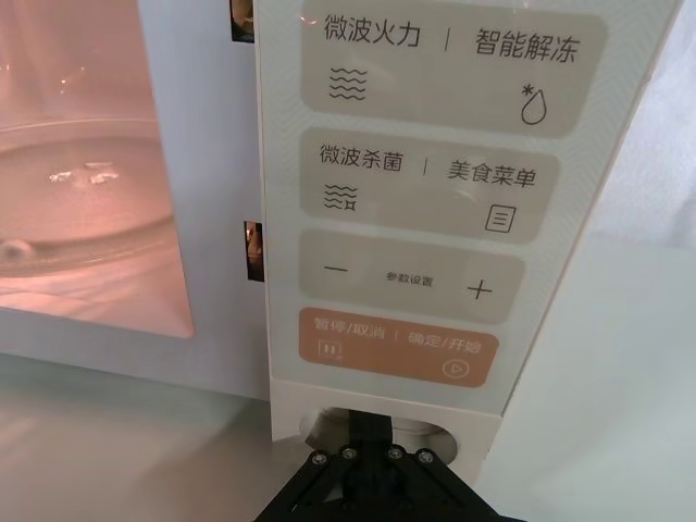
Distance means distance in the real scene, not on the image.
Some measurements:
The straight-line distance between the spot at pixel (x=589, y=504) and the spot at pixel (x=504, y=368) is 10.9 cm.
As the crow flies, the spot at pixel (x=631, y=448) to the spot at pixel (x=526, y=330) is 14.6 cm.
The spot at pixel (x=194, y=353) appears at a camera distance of 18.3 cm.
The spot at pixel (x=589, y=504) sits 18.4 cm from the camera.
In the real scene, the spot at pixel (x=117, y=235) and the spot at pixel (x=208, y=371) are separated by 10.6 cm, point to point.
